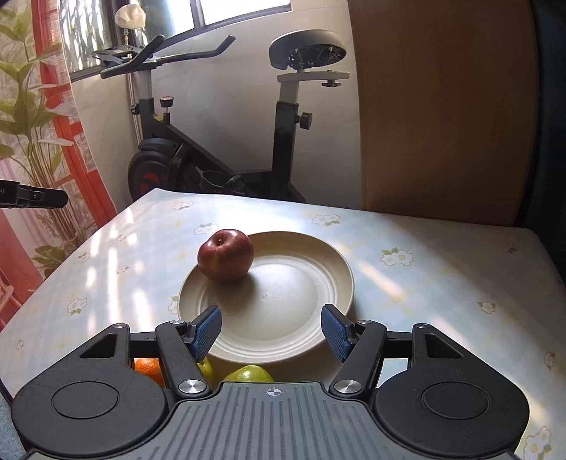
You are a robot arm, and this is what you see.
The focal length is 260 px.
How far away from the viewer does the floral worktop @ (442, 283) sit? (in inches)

Roughly 10.5 in.

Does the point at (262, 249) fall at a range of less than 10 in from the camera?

no

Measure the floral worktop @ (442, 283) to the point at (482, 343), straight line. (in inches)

Roughly 3.7 in.

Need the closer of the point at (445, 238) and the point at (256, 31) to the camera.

The point at (445, 238) is closest.

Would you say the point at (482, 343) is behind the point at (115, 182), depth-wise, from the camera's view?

no

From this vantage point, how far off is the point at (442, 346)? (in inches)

Close to 2.8 in.

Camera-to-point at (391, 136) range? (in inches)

13.9 in, roughly.

